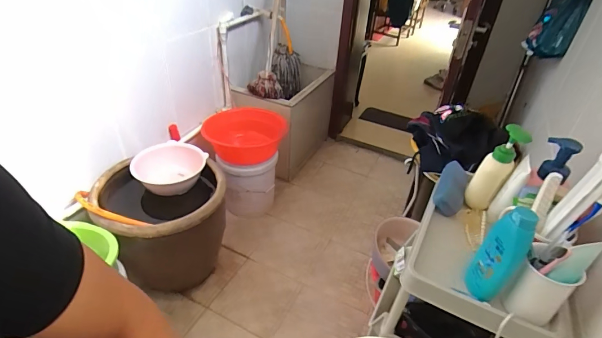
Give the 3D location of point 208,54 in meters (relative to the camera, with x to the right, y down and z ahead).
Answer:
(-0.433, -0.536, 1.621)

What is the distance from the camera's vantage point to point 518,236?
460 millimetres

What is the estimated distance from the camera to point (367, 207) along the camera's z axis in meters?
2.16

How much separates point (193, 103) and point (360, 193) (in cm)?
115.7

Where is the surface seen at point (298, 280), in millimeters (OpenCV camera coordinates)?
(-13, 581, 1800)

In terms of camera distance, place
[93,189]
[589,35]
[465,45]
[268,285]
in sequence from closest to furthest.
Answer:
[589,35] → [465,45] → [93,189] → [268,285]

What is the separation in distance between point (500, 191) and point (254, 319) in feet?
4.33

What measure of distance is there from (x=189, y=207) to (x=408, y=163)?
0.93 m

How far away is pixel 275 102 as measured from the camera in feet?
6.25

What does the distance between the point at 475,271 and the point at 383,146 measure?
71.20 inches

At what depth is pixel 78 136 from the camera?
147.9 centimetres

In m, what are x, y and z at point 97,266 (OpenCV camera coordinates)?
(-0.189, 0.091, 0.321)

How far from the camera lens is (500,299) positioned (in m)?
0.53

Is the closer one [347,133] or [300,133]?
[300,133]

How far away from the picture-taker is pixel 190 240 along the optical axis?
4.577 ft

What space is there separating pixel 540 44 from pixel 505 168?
0.54m

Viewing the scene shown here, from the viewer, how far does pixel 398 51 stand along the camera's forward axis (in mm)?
2606

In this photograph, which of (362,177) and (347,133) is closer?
(362,177)

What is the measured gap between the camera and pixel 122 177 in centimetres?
148.5

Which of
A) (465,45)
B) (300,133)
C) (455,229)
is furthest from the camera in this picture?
(300,133)

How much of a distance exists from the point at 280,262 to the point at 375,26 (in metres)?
1.79

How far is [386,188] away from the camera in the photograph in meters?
2.18

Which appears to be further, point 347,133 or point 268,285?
point 347,133
